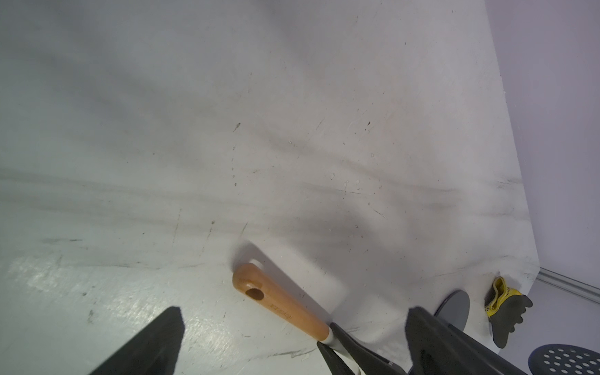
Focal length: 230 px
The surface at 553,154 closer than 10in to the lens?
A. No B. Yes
A
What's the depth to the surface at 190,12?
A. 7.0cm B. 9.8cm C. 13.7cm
C
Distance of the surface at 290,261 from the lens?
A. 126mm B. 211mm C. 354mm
B
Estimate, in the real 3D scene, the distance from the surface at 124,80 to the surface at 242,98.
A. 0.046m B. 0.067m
B
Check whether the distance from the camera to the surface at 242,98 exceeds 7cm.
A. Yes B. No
A
